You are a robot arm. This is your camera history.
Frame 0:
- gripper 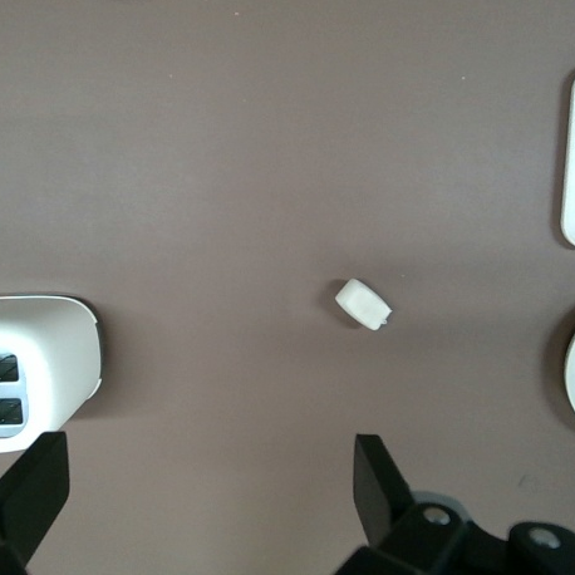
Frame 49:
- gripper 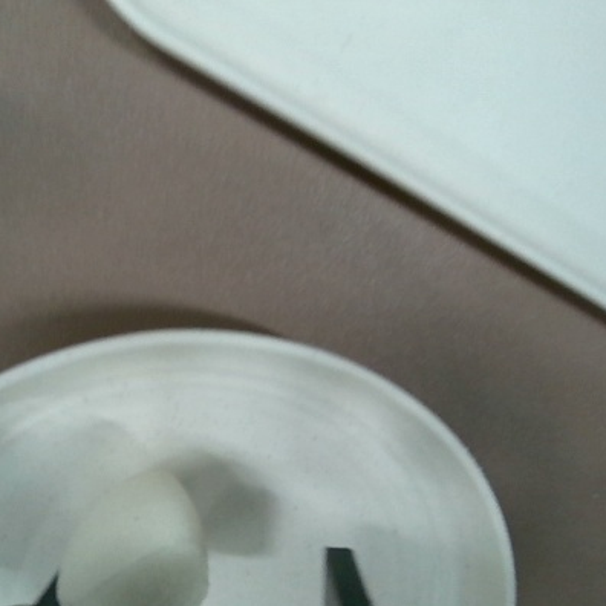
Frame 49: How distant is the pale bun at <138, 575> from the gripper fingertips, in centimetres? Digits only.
5
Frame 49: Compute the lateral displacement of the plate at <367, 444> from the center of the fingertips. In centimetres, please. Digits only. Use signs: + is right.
4
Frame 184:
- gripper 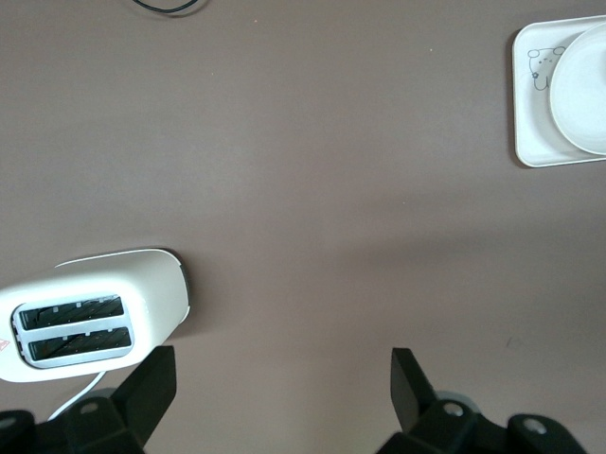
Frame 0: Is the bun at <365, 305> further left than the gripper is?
no
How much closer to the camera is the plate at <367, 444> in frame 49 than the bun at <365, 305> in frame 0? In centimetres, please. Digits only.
39
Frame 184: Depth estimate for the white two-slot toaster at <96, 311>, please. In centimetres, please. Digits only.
50
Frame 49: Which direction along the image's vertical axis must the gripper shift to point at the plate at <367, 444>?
up
